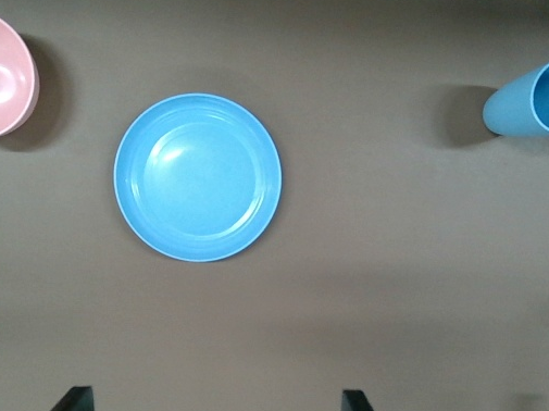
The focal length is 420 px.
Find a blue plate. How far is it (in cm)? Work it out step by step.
Position in the image: (197, 167)
Opposite edges: (138, 118), (257, 237)
Size in the image = sqrt((257 - 138)**2 + (237 - 118)**2) = 168 px
True size ~ 19.8 cm
Distance = focal length * true size / size in the image = 420 * 19.8 / 168 = 49.5 cm
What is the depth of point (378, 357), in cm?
56.8
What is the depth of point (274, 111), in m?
0.516
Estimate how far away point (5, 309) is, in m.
0.533
